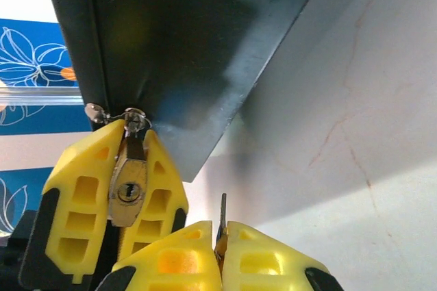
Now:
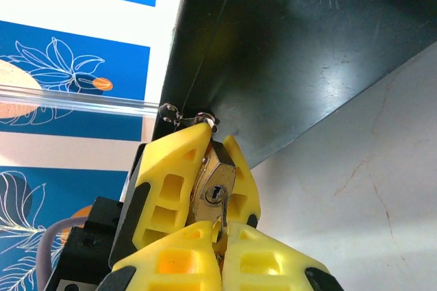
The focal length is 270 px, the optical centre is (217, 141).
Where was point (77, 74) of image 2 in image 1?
[41, 66]
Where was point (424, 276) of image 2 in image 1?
[415, 255]
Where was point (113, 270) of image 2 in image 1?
on the gripper
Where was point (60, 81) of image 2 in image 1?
[25, 75]
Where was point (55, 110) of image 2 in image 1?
[25, 108]
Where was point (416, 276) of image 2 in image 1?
[405, 255]
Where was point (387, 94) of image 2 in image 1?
[357, 35]
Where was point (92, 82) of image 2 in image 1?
[60, 73]
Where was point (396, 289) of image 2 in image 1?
[384, 270]
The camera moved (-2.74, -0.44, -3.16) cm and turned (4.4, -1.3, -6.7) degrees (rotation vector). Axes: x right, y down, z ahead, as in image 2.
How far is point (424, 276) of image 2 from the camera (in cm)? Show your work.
In image 1: (415, 255)
Lens distortion: small
Corrected for the turn = (415, 255) rotated by (-4.4, 1.3, 6.7) degrees = (416, 307)
Shift in y = 307 − 276 = 31 px
Pixels from centre = 307 − 141 = 166 px
Depth = (focal length × move down − pixels from centre × move ahead) / shift = (270 × (-0.44) − 166 × (-3.16)) / 31 = (-118.8 − (-524.56)) / 31 = 405.76 / 31 = 13.1 cm
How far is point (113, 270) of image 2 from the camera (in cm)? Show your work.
In image 1: it moves with the camera, so can't triangulate
Depth by eye ≈ 6.3 cm
